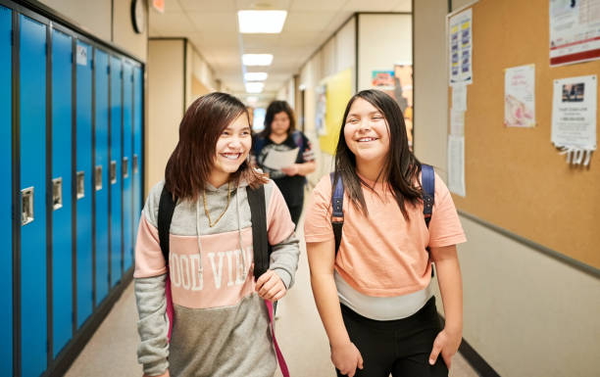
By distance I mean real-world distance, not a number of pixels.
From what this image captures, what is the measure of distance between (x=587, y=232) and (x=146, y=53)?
409cm

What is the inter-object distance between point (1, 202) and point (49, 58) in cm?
83

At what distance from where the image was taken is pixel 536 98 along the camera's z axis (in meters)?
1.94

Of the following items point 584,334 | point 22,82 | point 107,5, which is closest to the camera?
point 584,334

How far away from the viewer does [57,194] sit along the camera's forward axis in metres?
2.49

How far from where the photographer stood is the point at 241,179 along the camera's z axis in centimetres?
135

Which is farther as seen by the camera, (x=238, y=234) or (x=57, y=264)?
(x=57, y=264)

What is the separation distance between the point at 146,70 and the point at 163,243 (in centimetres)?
361

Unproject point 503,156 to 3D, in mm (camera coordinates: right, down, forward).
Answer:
(965, -153, 2246)

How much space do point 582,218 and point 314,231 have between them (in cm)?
104

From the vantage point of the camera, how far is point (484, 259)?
8.04ft

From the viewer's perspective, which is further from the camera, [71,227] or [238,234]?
[71,227]

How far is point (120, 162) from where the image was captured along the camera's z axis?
375 centimetres

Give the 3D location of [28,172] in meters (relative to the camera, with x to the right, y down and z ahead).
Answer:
(-1.23, -0.07, 2.14)

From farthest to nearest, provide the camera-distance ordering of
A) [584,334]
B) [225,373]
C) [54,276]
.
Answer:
[54,276] > [584,334] > [225,373]

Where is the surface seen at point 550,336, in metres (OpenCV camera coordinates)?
(1.02, 0.60, 1.92)

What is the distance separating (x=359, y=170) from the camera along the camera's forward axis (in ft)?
4.67

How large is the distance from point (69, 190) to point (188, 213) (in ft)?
5.57

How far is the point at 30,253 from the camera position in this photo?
2.18 m

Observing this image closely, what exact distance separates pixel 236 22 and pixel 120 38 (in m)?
3.11

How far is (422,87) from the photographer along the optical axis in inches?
129

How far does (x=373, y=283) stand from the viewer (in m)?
1.32
